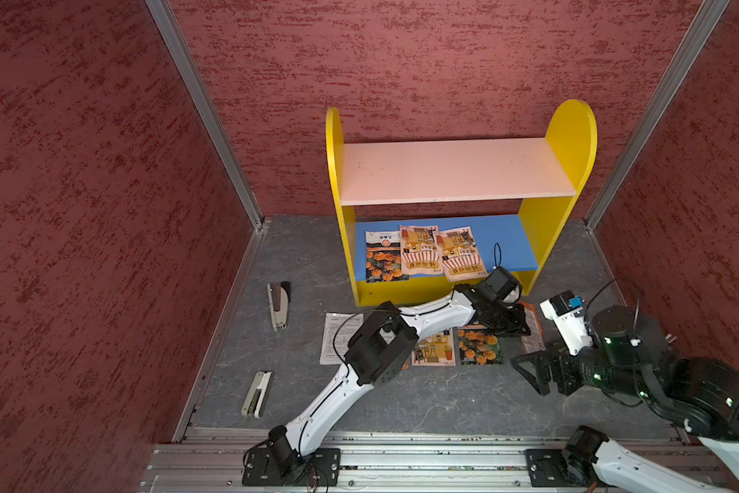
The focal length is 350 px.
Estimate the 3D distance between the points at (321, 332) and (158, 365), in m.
0.367
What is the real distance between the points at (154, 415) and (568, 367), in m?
0.860
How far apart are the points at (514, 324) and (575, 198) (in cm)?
31.8
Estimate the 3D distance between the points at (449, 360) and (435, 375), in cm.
5.3
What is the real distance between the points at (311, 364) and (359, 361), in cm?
34.6
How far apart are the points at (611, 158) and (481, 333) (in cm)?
67.7
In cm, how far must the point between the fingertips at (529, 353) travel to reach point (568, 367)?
10.3
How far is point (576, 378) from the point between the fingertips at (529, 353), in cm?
10.9
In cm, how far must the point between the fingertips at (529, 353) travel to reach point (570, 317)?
12.4
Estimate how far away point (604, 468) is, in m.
0.618
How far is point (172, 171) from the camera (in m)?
0.828
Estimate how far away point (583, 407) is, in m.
0.842
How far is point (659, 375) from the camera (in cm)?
42.3
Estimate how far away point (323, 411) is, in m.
0.628
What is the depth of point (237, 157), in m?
1.069
